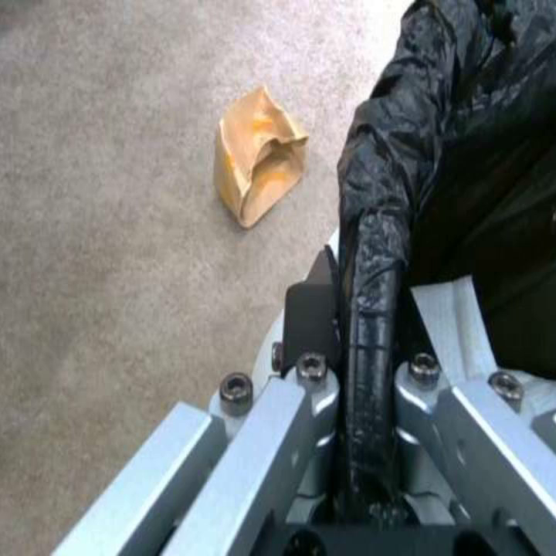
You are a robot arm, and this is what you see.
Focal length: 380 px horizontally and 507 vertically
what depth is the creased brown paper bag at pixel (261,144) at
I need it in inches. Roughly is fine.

23in

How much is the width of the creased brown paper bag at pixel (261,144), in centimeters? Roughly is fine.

14cm

